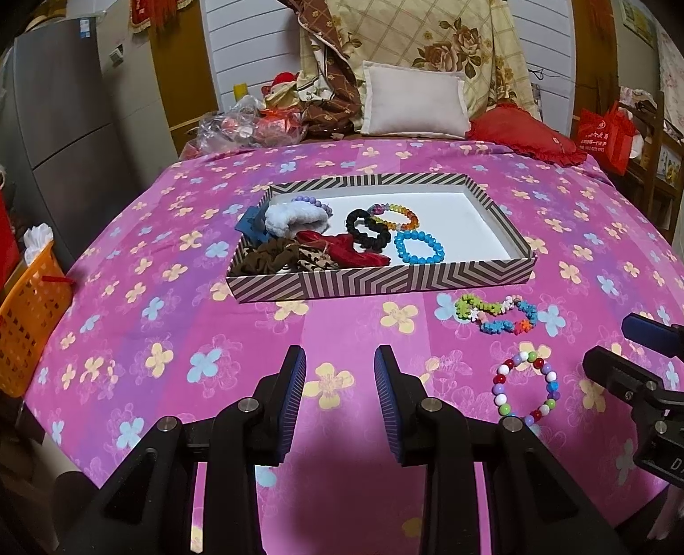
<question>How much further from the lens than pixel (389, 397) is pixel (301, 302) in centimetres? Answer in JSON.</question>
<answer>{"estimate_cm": 18.8}</answer>
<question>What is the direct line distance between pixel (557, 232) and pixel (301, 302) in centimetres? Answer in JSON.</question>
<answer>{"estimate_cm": 39.7}</answer>
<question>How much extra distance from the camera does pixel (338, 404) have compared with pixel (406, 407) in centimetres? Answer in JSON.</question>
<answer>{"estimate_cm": 11.6}</answer>
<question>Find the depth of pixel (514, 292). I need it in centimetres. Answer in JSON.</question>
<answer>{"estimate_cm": 25.6}</answer>
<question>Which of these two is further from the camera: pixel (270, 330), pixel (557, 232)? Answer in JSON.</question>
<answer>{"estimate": "pixel (557, 232)"}</answer>
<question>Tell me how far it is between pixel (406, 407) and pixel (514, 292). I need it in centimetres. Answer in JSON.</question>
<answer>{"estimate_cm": 24.5}</answer>
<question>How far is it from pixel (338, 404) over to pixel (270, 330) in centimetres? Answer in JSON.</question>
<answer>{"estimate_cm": 10.0}</answer>
